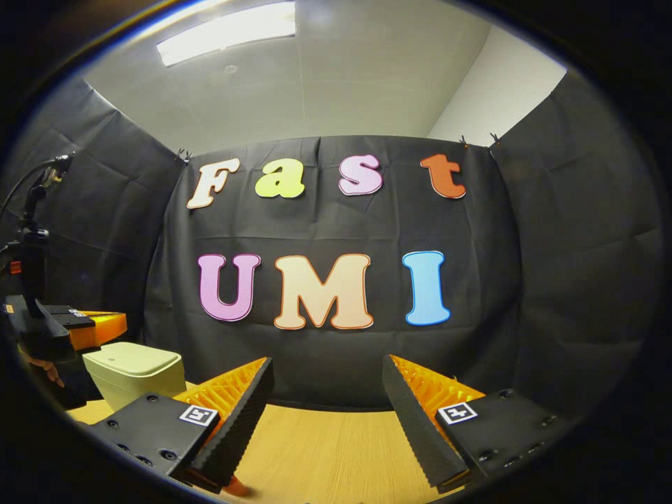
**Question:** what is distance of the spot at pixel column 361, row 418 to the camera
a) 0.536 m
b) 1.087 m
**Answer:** a

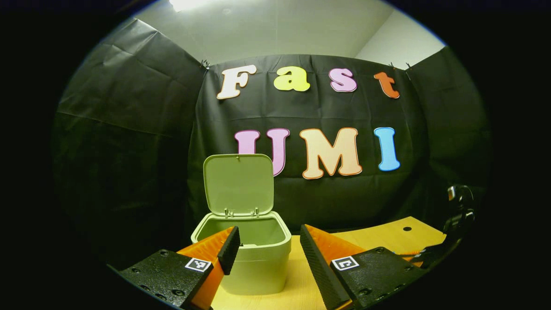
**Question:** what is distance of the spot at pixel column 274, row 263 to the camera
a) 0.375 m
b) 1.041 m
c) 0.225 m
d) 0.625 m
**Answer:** c

